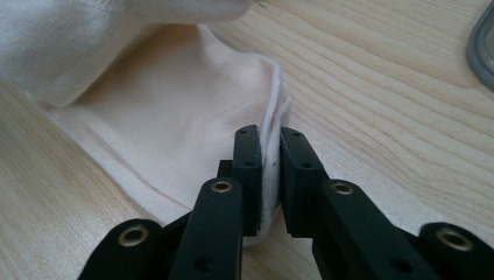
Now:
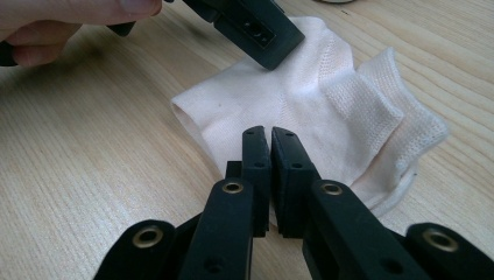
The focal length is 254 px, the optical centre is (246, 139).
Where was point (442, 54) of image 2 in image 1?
[354, 39]
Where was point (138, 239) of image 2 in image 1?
on the gripper
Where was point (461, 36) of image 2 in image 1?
[373, 20]
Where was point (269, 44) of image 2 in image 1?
moved
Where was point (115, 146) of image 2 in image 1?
[11, 166]
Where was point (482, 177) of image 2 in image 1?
[385, 158]
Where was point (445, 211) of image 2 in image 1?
hidden
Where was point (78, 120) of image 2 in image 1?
out of view
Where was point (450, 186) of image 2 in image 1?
[354, 170]
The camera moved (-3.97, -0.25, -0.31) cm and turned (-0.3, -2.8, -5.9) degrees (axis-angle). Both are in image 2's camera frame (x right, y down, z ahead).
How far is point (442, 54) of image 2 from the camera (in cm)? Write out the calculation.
Same point in image 1: (354, 39)
Lens distortion: small
Without the rotation = (354, 39) rotated by (0.3, 2.8, 5.9) degrees = (379, 48)
Parallax in x = 379 - 442 = -63 px
Pixels from centre = 379 - 246 = 133 px
Depth = (focal length · move right - pixels from centre · move ahead) / parallax = (254 · (-3.97) - 133 · (-0.31)) / (-63) = (-1008.38 - (-41.23)) / (-63) = -967.15 / (-63) = 15.4 cm
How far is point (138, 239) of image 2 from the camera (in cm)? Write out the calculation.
Same point in image 1: it moves with the camera, so can't triangulate
Depth by eye ≈ 5.4 cm
